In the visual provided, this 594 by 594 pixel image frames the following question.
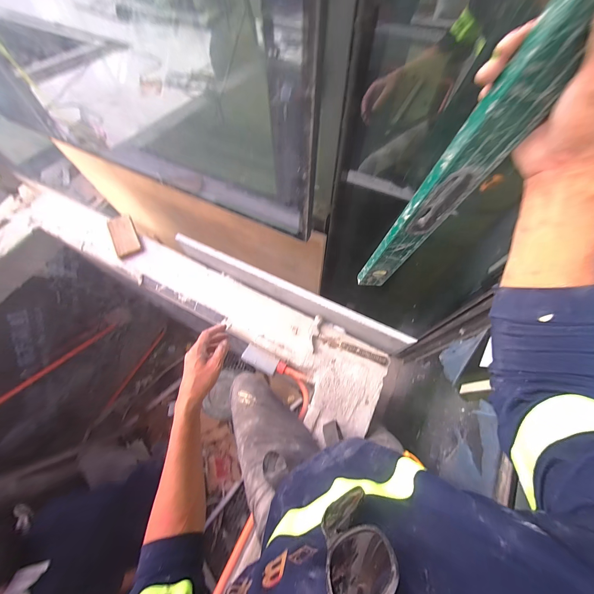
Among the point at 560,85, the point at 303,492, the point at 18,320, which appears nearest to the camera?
the point at 560,85

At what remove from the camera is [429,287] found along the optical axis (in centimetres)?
141.0

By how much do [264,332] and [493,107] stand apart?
0.68 meters

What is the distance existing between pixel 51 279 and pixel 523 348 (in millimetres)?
1557

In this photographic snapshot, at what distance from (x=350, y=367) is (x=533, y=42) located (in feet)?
2.16

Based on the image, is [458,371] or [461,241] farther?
[461,241]

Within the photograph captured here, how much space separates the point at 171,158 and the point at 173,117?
0.743 feet

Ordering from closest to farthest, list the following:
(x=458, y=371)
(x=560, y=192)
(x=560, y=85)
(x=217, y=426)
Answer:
(x=560, y=85), (x=560, y=192), (x=458, y=371), (x=217, y=426)

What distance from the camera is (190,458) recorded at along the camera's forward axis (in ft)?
1.35

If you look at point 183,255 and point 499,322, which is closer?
point 499,322

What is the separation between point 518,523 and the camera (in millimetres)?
176

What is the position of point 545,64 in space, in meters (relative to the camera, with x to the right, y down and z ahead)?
(0.197, -0.185, 0.198)

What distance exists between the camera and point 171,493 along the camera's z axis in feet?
1.22

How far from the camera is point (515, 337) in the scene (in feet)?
0.94

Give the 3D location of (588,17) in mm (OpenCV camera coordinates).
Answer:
(202, -194, 173)

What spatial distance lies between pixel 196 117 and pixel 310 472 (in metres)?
1.88

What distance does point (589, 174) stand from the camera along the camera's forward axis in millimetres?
224

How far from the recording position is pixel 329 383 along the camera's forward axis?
2.289 feet

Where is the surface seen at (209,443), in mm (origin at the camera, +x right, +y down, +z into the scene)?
(-555, 931, 1588)

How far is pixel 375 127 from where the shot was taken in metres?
1.01

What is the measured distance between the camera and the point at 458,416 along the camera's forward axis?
2.358ft

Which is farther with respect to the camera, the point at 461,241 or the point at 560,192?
the point at 461,241

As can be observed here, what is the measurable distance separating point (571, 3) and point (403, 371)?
4.900 ft
